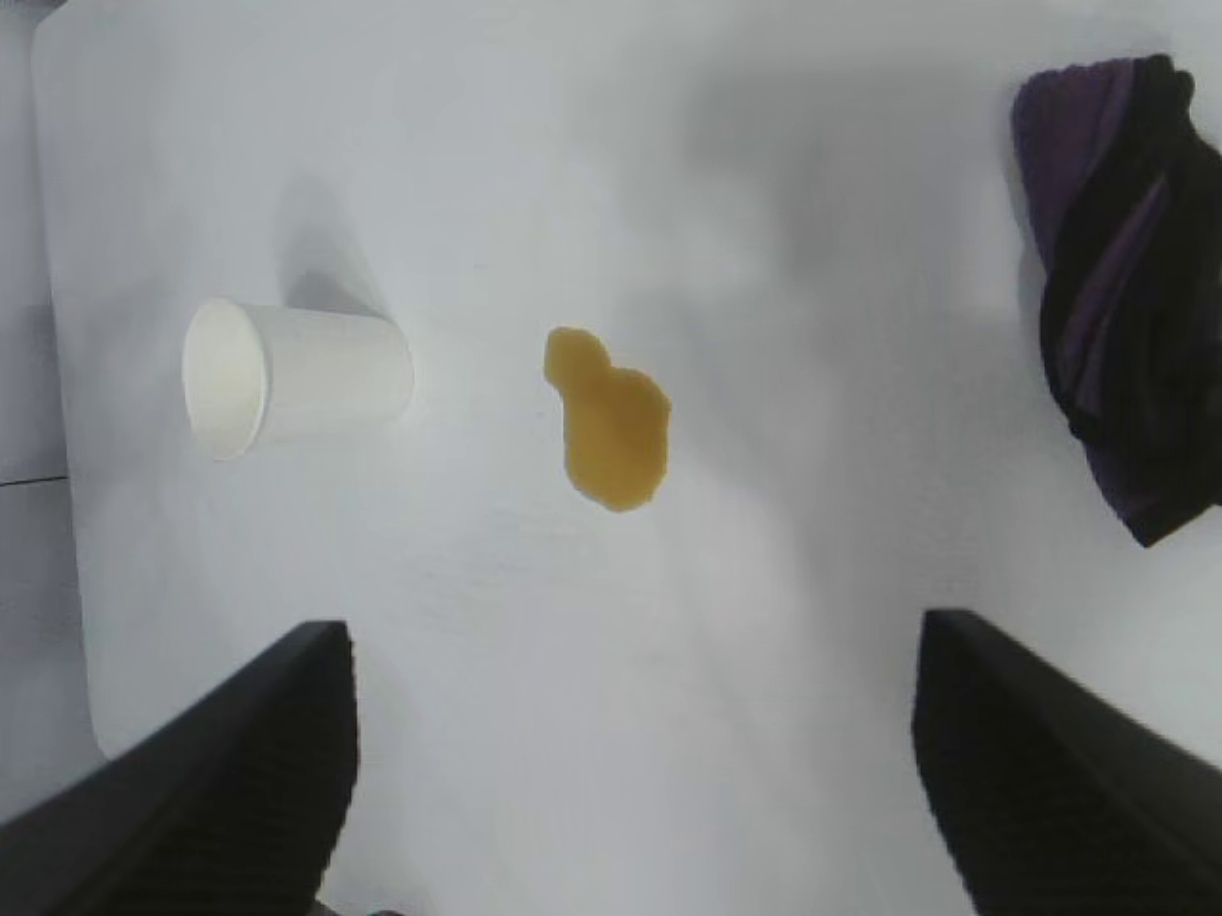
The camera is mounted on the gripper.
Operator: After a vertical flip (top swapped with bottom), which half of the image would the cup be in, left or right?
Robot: Left
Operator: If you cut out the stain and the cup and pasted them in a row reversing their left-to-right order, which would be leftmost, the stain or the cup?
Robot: The stain
